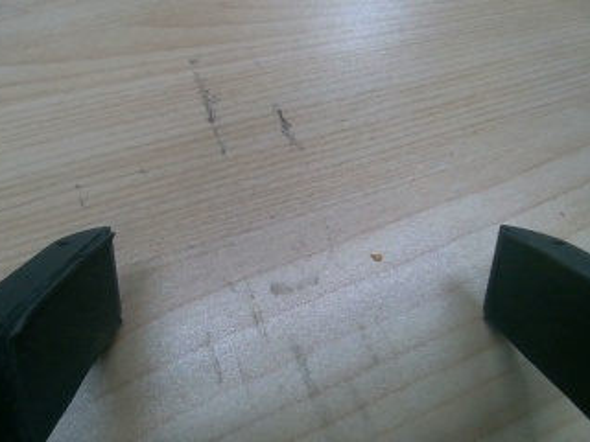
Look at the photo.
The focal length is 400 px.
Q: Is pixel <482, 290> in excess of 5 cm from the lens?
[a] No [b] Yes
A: [b] Yes
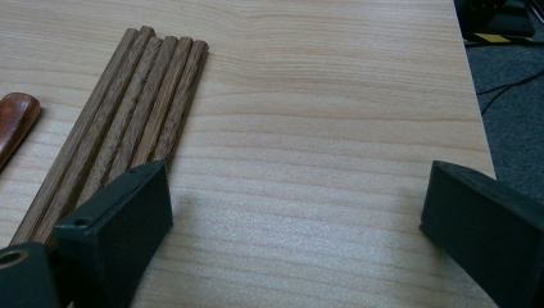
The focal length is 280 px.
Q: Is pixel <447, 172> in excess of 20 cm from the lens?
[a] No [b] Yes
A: [a] No
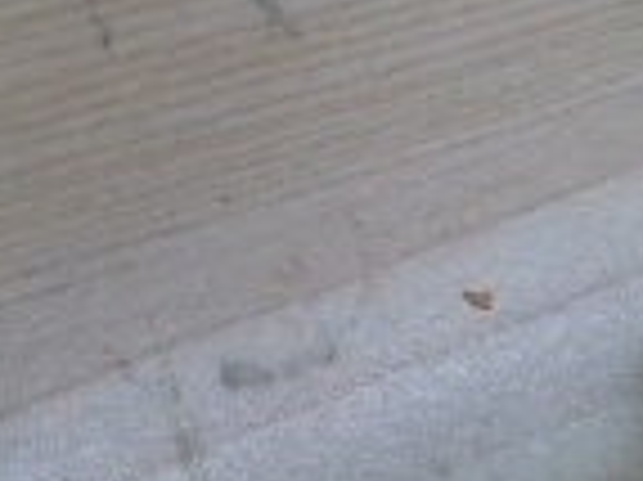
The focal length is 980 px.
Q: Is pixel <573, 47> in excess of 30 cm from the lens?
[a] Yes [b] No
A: [b] No
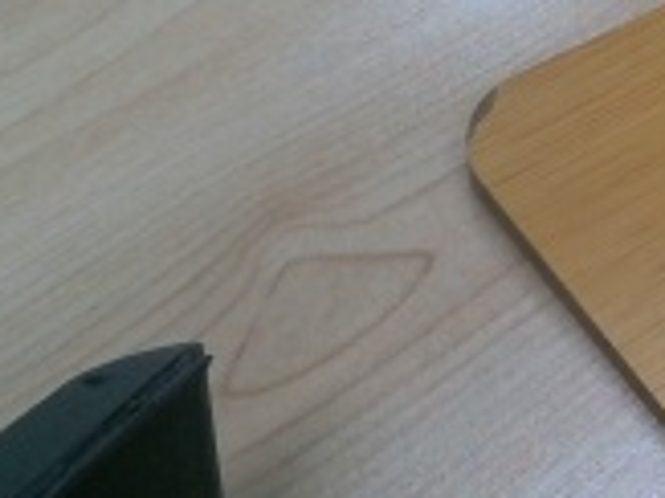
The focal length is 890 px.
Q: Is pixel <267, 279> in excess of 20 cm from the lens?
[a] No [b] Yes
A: [a] No
